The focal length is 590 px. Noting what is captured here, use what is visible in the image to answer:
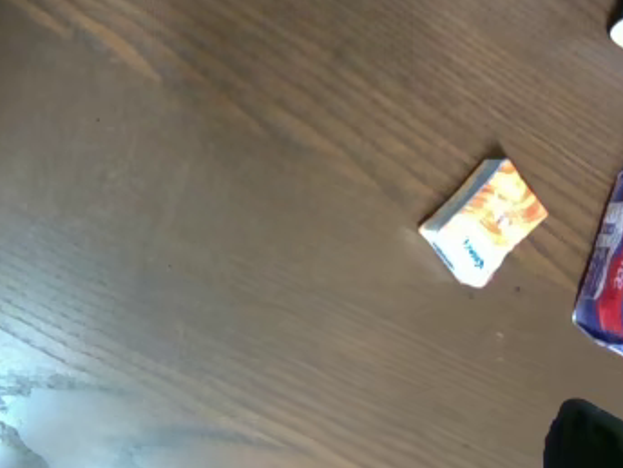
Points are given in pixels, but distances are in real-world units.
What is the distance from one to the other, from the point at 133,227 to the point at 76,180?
4.4 cm

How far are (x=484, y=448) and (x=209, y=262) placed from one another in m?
0.244

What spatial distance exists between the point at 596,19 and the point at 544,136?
3.95 inches

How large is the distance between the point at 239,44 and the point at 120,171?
111mm

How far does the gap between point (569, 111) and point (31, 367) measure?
1.351ft

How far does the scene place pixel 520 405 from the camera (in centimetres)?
44.8

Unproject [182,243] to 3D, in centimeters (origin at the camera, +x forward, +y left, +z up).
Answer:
(36.6, 8.2, -0.6)

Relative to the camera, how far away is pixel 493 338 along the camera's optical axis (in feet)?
1.436

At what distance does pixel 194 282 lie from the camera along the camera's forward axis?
36.9cm

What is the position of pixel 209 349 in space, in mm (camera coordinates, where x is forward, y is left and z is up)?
(374, 66, -73)

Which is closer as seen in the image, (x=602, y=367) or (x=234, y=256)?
(x=234, y=256)

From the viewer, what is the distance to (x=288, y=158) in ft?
1.261

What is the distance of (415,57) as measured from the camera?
1.343ft

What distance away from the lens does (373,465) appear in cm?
41.3

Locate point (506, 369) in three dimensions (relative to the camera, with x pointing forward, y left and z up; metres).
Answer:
(0.442, -0.141, -0.098)

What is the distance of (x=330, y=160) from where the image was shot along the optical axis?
39.3cm

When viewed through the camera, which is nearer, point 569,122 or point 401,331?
point 401,331

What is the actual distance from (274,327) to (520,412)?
0.201 meters

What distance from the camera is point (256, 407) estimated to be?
1.263ft

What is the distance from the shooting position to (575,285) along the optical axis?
0.458 m

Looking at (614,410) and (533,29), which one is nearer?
(533,29)

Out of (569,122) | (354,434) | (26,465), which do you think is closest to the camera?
(26,465)

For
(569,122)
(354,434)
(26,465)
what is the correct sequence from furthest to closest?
1. (569,122)
2. (354,434)
3. (26,465)
